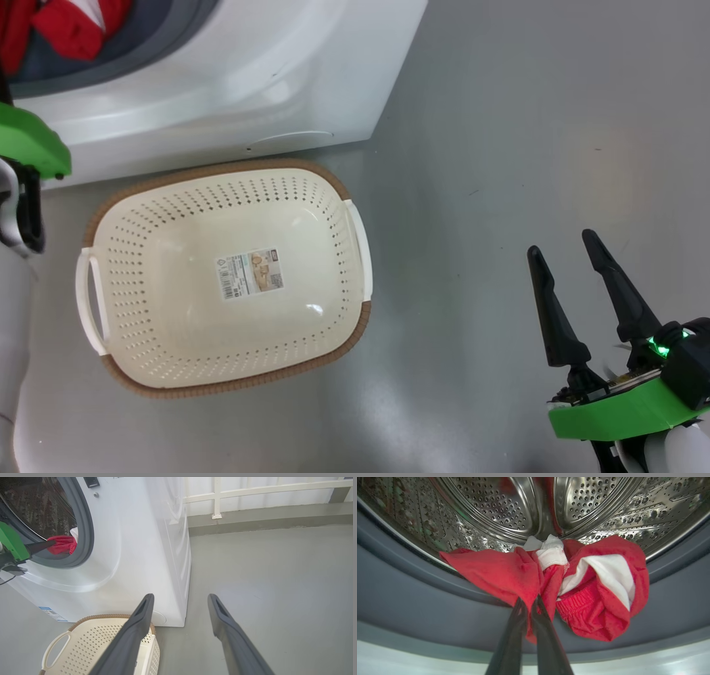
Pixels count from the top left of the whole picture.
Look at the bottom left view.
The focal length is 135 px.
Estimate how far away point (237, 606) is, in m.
0.497
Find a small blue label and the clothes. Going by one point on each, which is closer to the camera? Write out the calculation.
Small blue label: at (52, 614), depth ≈ 51.4 cm
Clothes: at (62, 544), depth ≈ 34.4 cm
Compare the depths: 34.4 < 51.4
Answer: clothes
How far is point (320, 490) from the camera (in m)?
0.808
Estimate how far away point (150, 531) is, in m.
0.228
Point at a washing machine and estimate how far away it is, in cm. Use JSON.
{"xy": [132, 546], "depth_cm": 25.2}
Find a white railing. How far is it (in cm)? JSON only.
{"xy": [217, 495], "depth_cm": 82.6}
